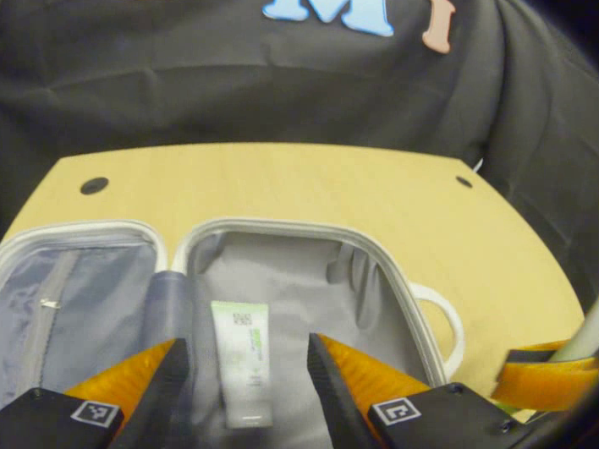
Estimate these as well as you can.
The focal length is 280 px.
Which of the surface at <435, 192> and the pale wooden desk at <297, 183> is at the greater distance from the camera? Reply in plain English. For the surface at <435, 192> versus the pale wooden desk at <297, 183>, the deeper object is the surface at <435, 192>.
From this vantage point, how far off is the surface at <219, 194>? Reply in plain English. The estimated depth of the surface at <219, 194> from the camera is 47.3 cm.
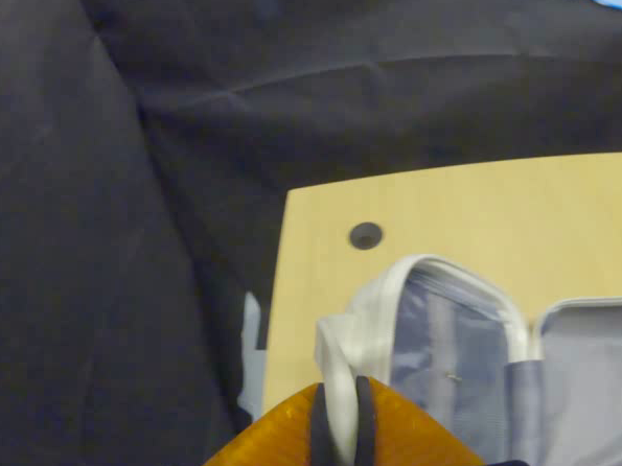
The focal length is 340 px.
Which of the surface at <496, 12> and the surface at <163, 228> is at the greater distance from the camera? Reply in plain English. For the surface at <496, 12> versus the surface at <163, 228>, the deeper object is the surface at <163, 228>.
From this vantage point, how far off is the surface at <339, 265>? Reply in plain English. The estimated depth of the surface at <339, 265> from the camera is 57.4 cm.
